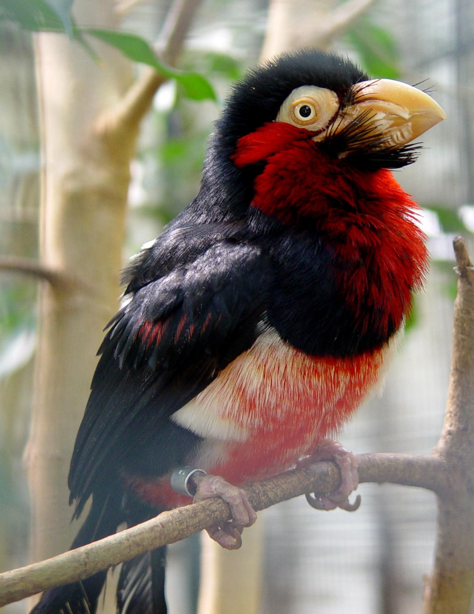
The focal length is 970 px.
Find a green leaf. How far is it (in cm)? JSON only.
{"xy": [150, 58], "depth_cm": 40.0}
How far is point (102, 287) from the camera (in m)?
0.49
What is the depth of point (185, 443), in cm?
41.1
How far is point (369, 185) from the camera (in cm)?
42.2
